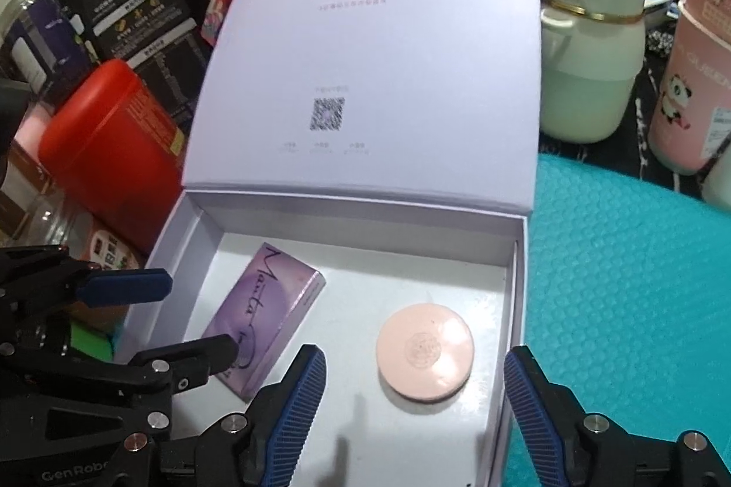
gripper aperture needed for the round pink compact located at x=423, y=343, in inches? Best guess: 1.9 in.
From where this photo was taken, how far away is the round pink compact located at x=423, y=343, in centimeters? I'd estimate 17.8 cm.
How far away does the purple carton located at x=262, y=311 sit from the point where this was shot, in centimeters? Approximately 20.3 cm.
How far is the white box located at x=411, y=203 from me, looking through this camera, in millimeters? It's 178 mm away.
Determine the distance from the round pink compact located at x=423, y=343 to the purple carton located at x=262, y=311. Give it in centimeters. 10.1 cm or so.
